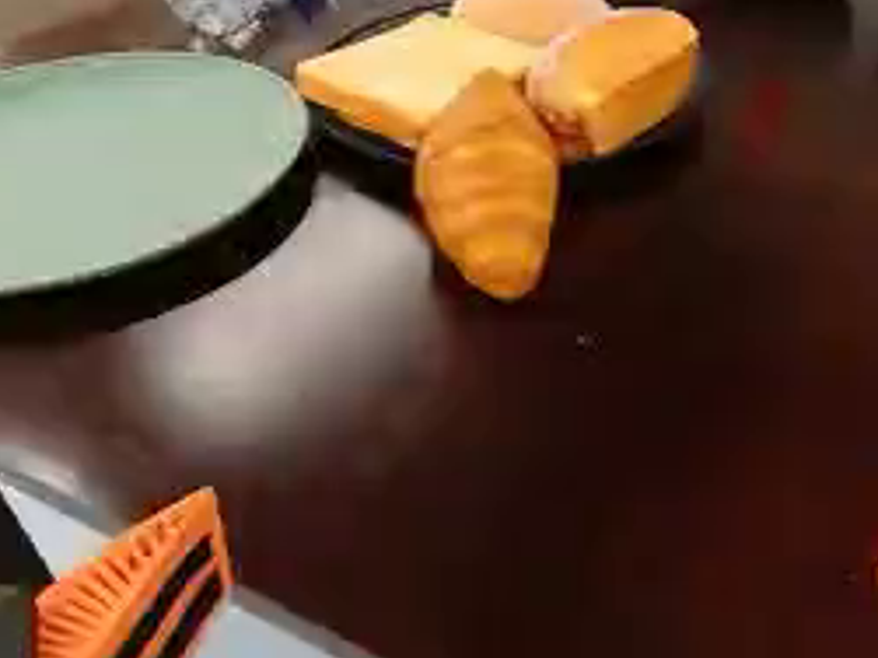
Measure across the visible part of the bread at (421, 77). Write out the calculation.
Real size ≈ 12.4 cm
Endpoints: (331, 113), (520, 39)
Size in the image = √((520 - 331)² + (113 - 39)²) = 203 px
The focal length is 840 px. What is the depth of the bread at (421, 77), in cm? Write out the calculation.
Distance from the camera = focal length · real size / size in the image = 840 · 12.4 / 203 = 51.3 cm
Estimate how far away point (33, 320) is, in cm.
36.9
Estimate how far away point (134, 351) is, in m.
0.353
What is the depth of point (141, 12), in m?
0.664
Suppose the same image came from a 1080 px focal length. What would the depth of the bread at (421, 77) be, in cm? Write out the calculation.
Distance from the camera = focal length · real size / size in the image = 1080 · 12.4 / 203 = 66.0 cm
